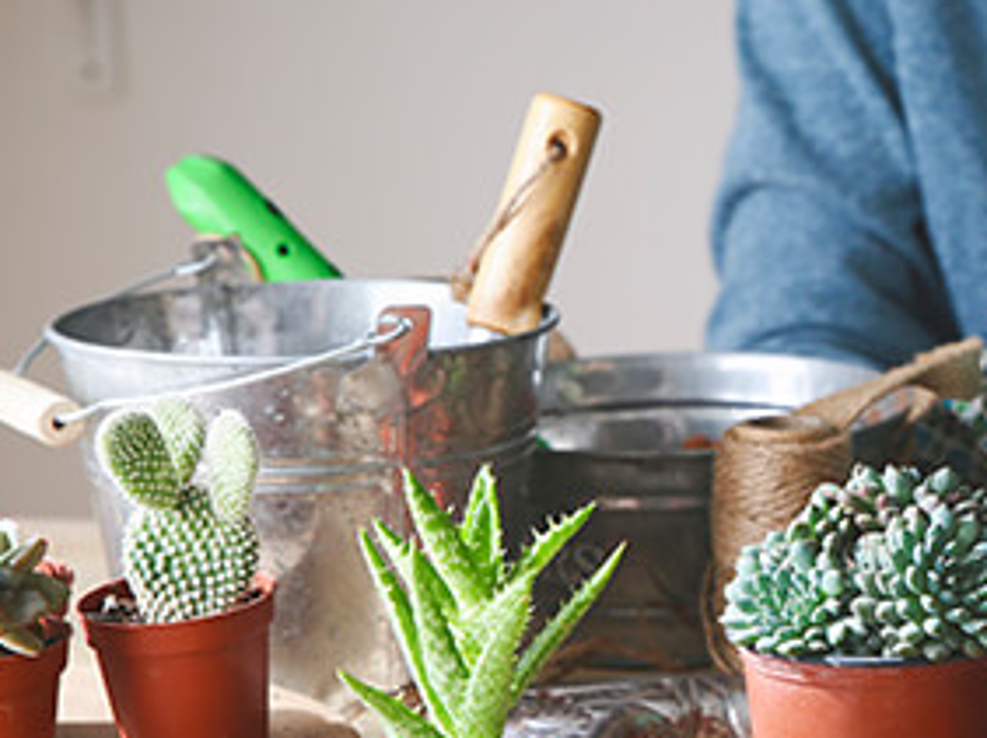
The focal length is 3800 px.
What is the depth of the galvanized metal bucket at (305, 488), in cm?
124.0
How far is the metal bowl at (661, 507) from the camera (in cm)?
131.4
